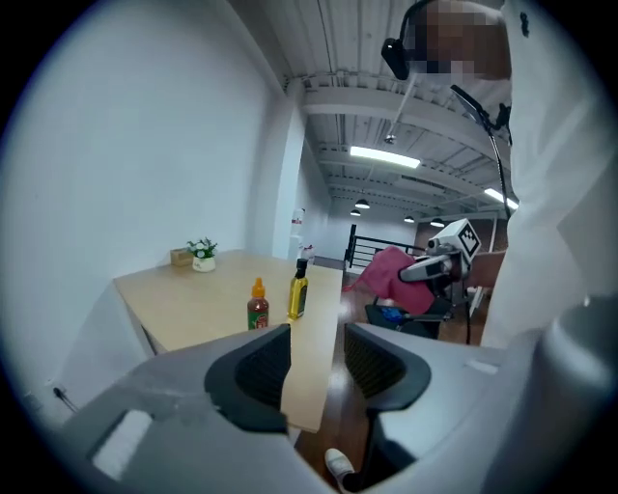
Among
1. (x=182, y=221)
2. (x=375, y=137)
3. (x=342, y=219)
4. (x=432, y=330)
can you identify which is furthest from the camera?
(x=342, y=219)

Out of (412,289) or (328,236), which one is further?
(328,236)

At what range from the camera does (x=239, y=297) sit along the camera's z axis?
532 mm

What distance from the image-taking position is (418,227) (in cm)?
471.3

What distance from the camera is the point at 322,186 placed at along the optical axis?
4.331m

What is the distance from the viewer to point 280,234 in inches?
67.22

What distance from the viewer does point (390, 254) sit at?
267mm

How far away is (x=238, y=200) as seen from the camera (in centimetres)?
122.0

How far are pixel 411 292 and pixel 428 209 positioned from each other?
5925 mm

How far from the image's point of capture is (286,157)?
1441mm

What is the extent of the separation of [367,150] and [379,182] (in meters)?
2.715

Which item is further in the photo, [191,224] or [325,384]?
[191,224]

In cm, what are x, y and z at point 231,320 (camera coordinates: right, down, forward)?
(-25.2, 22.3, 39.4)

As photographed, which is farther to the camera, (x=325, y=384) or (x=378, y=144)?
(x=378, y=144)

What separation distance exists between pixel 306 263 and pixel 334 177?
192.28 inches

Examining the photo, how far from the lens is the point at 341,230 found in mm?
5028

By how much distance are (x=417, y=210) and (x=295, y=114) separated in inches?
196.55

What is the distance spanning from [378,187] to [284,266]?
14.956 ft

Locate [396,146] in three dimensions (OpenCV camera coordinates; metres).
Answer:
(1.709, -2.103, 2.358)

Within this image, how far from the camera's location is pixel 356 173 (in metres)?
4.132

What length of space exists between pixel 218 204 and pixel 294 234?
1461mm

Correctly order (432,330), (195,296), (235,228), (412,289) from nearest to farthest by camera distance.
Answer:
(412,289) < (195,296) < (432,330) < (235,228)

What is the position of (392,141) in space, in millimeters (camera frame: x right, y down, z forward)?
(1095, -1478, 1574)
